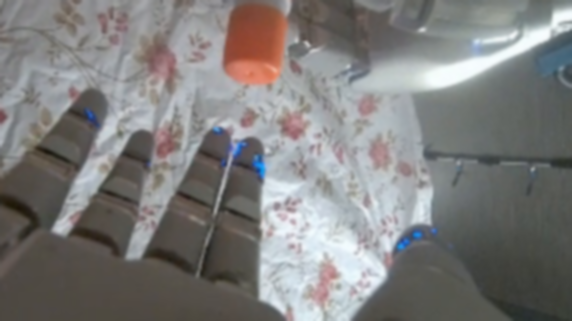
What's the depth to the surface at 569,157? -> 1891 mm
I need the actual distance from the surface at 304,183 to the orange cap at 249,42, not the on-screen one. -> 759 mm
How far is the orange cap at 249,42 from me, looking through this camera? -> 191 mm
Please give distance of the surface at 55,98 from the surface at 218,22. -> 320 mm
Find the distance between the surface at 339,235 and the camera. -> 1046 mm
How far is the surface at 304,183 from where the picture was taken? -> 943 mm
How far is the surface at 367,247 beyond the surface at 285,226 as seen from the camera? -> 194 mm
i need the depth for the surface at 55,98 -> 606 mm
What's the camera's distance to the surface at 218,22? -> 789 mm
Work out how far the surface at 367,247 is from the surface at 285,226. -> 285 mm
